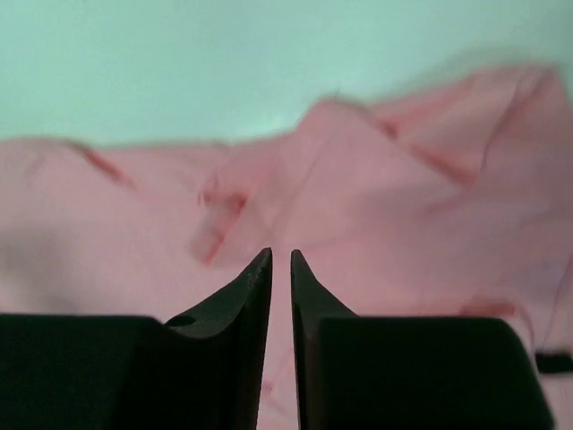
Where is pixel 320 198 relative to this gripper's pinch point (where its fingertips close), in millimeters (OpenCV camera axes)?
(23, -28, 83)

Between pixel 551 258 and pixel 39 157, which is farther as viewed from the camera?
pixel 39 157

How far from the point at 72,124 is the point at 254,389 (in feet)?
0.99

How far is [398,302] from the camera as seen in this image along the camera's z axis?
0.23m

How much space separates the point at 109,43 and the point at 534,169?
30.3 centimetres

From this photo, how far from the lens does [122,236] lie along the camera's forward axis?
0.31 metres

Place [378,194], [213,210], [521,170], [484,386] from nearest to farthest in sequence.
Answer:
[484,386], [521,170], [378,194], [213,210]

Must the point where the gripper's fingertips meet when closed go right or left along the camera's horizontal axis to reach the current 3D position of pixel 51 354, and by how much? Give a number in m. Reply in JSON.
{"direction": "left", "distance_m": 0.016}

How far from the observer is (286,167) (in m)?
0.24

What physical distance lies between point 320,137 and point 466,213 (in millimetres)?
97

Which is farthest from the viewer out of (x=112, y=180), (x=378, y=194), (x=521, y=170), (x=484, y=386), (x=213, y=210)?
(x=112, y=180)

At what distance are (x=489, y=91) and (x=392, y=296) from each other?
0.13 metres

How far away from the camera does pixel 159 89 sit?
0.26m

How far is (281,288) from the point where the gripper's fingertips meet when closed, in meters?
0.12

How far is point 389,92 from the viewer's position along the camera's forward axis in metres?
0.20

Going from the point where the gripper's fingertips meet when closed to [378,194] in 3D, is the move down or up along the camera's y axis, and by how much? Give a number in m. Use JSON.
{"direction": "up", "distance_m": 0.030}

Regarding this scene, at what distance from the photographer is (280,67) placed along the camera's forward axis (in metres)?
0.22

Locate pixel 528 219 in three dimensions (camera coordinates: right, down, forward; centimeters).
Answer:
(12.7, 0.4, 18.8)

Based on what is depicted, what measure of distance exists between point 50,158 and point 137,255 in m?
0.13

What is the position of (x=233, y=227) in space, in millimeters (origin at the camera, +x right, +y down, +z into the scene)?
(-46, 12, 264)

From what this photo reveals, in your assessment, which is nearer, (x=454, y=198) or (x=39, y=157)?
(x=454, y=198)

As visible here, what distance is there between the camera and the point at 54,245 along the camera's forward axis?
0.36 metres

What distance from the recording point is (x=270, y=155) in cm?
23.8

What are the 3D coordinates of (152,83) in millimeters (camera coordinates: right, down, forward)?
(-107, -97, 262)

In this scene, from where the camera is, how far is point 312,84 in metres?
0.22

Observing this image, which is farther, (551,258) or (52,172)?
(52,172)

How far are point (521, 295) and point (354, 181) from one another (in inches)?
4.55
